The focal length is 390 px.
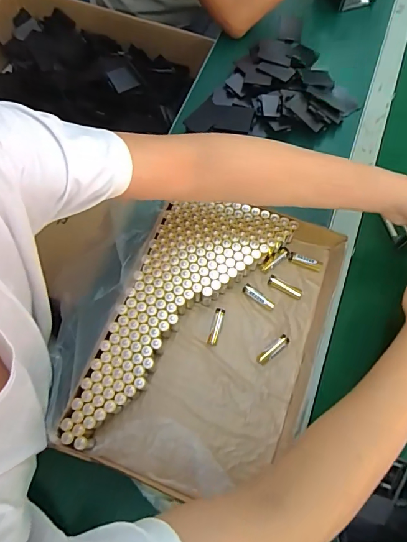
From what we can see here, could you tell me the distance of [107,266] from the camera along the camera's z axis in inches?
21.15

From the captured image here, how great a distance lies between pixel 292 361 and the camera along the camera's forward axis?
510 mm

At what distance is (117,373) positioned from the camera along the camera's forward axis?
46.0 cm

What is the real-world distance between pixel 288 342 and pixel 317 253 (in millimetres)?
143

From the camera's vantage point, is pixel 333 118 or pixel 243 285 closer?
pixel 243 285

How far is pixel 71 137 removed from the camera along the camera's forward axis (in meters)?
0.334

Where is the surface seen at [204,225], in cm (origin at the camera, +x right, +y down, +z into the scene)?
(0.1, -6.2, 53.3)

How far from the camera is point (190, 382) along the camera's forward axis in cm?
49.8

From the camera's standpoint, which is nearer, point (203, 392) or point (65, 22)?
point (203, 392)

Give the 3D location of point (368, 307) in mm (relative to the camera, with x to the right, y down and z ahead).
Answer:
(272, 60, 637)

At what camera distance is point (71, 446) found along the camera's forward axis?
1.408 ft

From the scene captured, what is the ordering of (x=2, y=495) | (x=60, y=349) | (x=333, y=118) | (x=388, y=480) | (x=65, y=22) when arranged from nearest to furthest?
(x=2, y=495) → (x=388, y=480) → (x=60, y=349) → (x=333, y=118) → (x=65, y=22)

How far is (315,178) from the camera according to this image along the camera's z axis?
1.467 feet

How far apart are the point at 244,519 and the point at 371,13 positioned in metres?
0.917

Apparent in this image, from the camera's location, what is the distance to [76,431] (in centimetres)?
43.6

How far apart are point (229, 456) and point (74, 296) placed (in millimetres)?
297

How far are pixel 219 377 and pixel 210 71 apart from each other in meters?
0.544

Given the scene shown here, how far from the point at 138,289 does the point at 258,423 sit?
0.752 ft

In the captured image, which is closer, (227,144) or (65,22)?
(227,144)

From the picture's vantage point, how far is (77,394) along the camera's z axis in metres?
0.450

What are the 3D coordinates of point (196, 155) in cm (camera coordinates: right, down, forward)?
(-0.7, -12.7, 42.4)

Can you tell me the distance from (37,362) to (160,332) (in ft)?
0.514

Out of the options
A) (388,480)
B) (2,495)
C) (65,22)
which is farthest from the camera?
(65,22)
